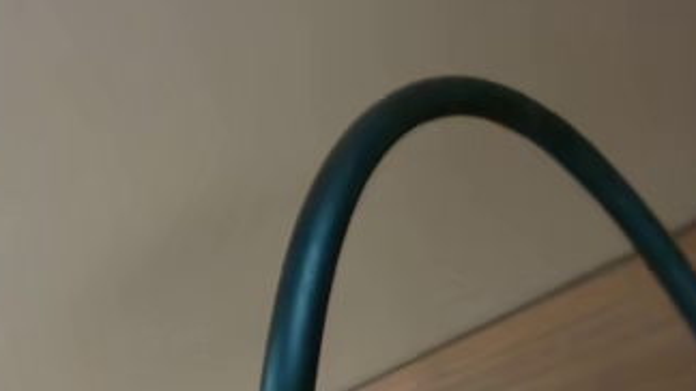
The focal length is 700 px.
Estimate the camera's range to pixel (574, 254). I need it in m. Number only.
0.524
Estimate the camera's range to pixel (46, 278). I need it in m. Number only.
0.409
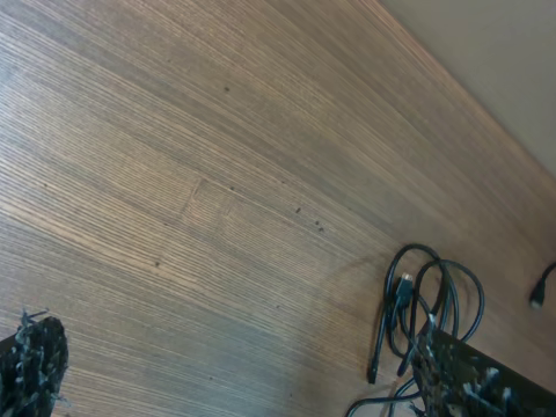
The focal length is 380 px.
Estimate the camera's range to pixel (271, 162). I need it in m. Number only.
0.366
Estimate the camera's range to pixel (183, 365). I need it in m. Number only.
0.323
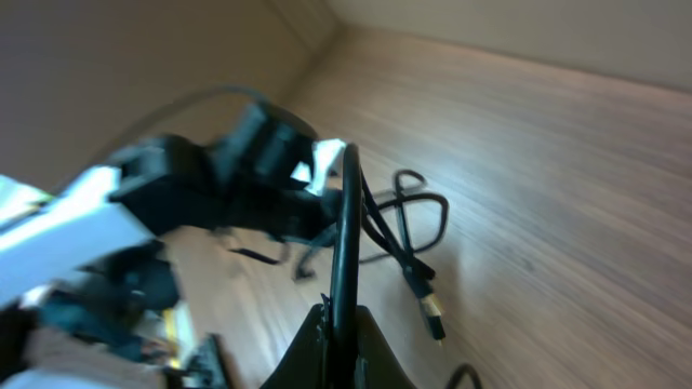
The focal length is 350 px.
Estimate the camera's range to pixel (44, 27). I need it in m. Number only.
0.653
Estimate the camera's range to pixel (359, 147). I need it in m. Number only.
0.686
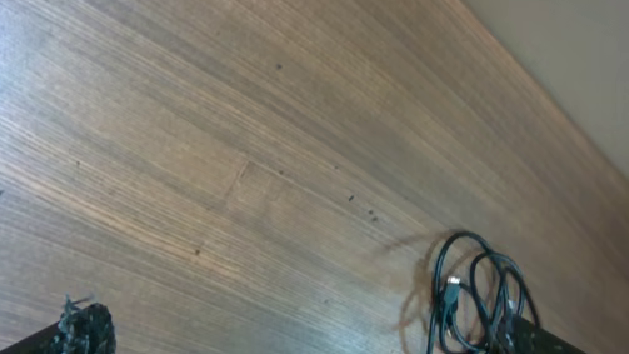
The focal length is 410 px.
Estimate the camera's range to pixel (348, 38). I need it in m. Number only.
0.384
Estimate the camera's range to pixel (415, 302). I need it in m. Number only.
0.418
